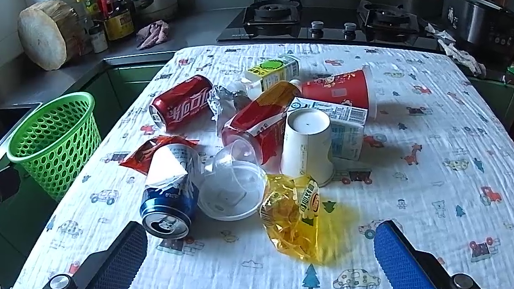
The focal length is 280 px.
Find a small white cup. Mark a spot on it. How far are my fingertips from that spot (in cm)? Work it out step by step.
Where the fingertips would meet: pixel (260, 222), depth: about 12.9 cm
Small white cup: pixel (308, 134), depth: about 30.6 cm
Forward = object depth - fingertip depth = 30.6 - 12.9 = 17.7 cm
Right of the fingertips: about 5.4 cm
Down from the fingertips: about -4.9 cm
Straight-line distance = sqrt(forward^2 + right^2 + down^2) = sqrt(17.7^2 + 5.4^2 + (-4.9)^2) = 19.1 cm
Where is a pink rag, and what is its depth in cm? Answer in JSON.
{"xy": [153, 33], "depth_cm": 91.7}
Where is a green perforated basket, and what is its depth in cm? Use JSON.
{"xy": [62, 140], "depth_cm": 47.3}
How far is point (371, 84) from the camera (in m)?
0.396
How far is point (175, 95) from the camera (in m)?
0.450
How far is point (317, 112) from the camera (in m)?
0.339
